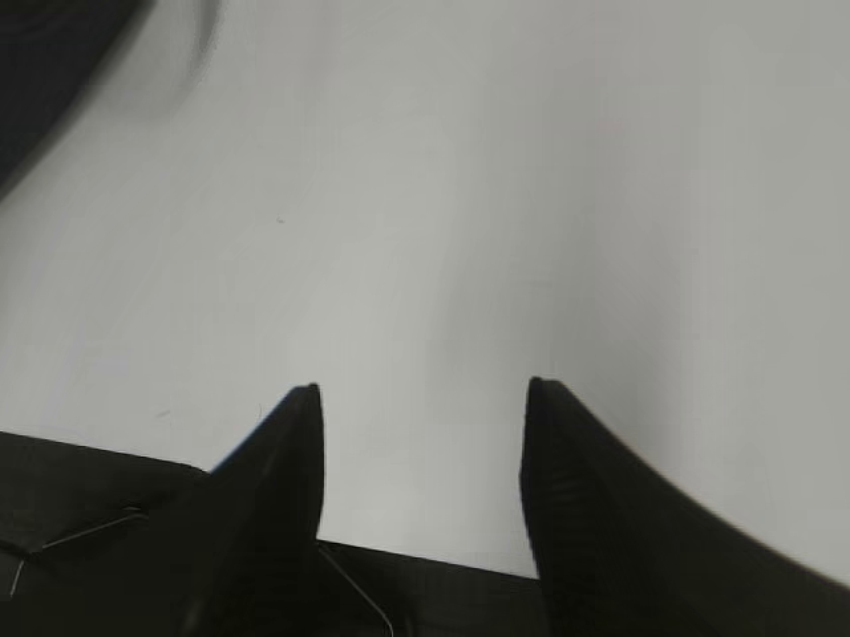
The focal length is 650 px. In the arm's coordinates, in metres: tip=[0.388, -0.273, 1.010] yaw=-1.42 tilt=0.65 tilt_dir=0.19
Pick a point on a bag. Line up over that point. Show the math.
Bag: at (53, 68)
Where the gripper would land: (427, 437)
Offset right in the picture ≈ -0.209 m
Offset up in the picture ≈ 0.206 m
Picture right, in the arm's axes = (cos(yaw), sin(yaw)) = (cos(-1.42), sin(-1.42)) = (0.150, -0.989)
Picture up, in the arm's axes = (-sin(yaw), cos(yaw)) = (0.989, 0.150)
Move = offset right * picture right + offset up * picture up = -0.209 * (0.150, -0.989) + 0.206 * (0.989, 0.150) = (0.172, 0.238) m
Goal = tip + move = (0.388, -0.273) + (0.172, 0.238) = (0.560, -0.035) m
Length of the move = sqrt(0.172^2 + 0.238^2) = 0.294 m
Lined up before moving (within 0.02 m)? 0.294 >= 0.02, so no
